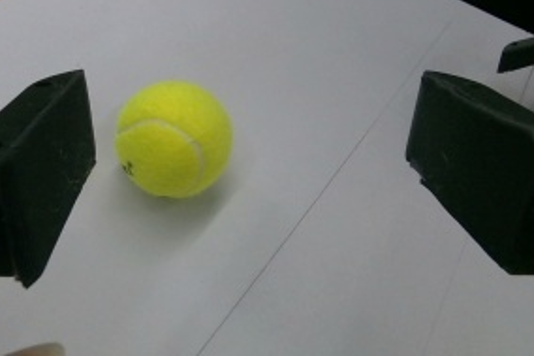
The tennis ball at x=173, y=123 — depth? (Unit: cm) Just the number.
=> 20.7
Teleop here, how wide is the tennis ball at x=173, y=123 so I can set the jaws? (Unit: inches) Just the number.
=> 2.5
